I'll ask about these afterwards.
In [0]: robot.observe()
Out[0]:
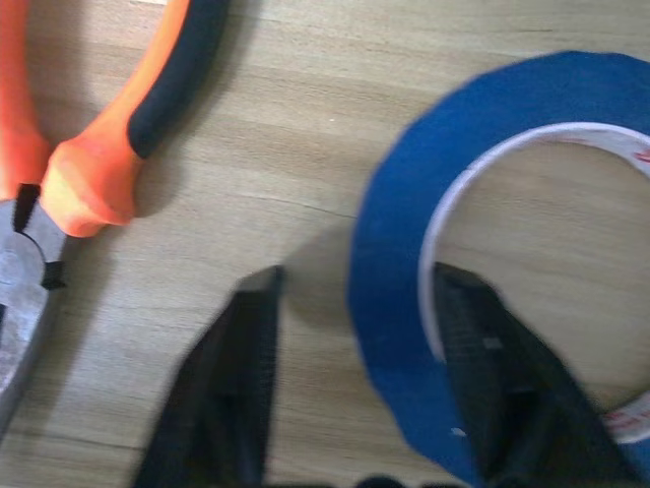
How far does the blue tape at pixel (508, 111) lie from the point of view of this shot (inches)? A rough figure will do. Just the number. 4
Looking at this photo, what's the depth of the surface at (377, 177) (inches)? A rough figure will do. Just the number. 4
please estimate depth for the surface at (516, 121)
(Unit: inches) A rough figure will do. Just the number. 4
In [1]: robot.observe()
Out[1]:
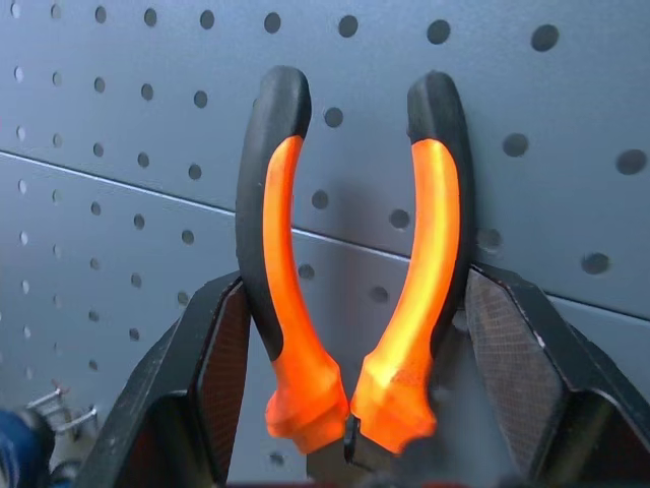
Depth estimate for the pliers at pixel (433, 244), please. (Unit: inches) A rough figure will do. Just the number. 4
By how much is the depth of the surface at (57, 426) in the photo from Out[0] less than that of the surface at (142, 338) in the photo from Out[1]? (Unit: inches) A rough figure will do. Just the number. 2
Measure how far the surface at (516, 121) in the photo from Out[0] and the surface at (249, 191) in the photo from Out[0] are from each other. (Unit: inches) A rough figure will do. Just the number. 3
